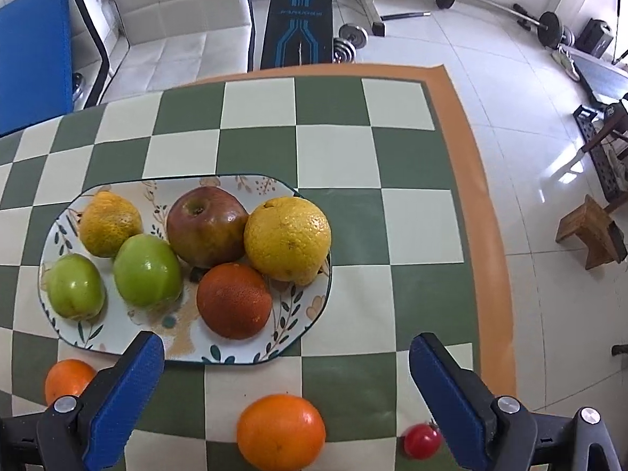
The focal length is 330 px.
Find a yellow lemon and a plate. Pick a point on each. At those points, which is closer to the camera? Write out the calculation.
Yellow lemon: at (288, 234), depth ≈ 21.0 cm
Plate: at (188, 340), depth ≈ 24.7 cm
Depths: 21.0 < 24.7
Closer to the camera: yellow lemon
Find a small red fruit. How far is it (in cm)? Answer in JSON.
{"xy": [422, 439], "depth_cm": 20.8}
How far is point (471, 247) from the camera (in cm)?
27.6
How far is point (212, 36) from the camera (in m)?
0.801
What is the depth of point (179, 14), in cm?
75.1
